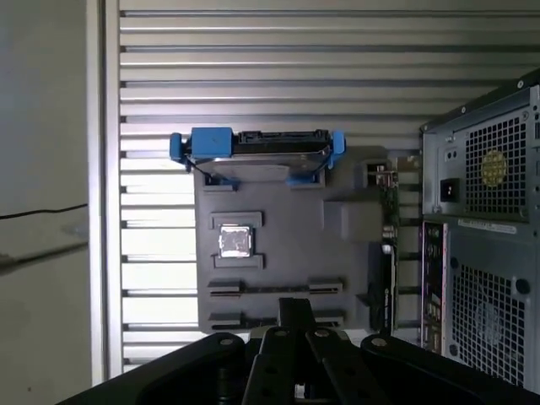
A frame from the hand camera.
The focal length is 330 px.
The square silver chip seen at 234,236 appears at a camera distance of 36.0 centimetres.
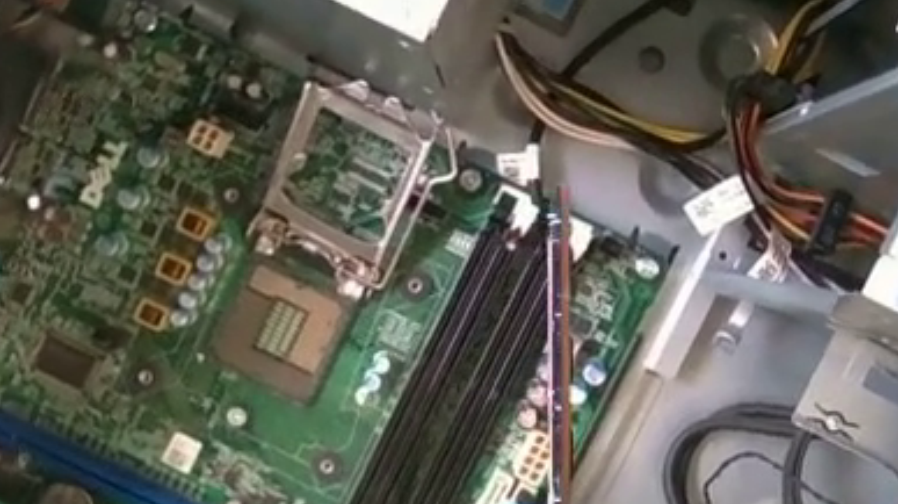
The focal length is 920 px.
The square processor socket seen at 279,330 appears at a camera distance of 33.8 centimetres.
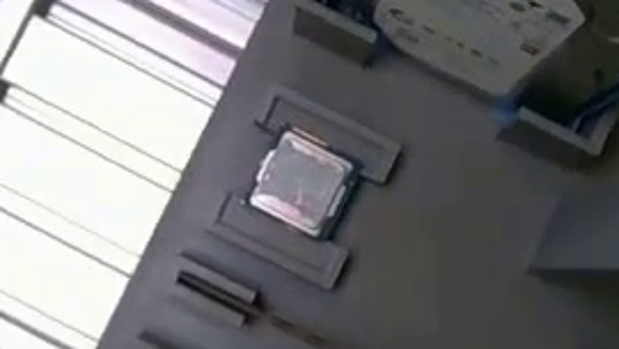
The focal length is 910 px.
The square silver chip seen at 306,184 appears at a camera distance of 35.8 centimetres.
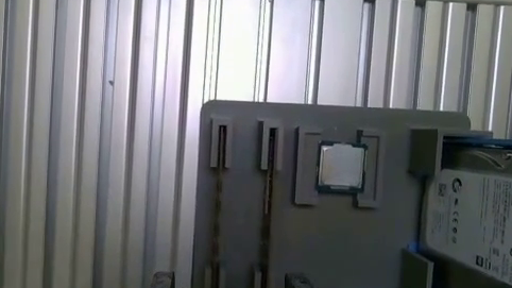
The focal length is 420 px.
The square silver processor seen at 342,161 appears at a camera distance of 30.7 centimetres.
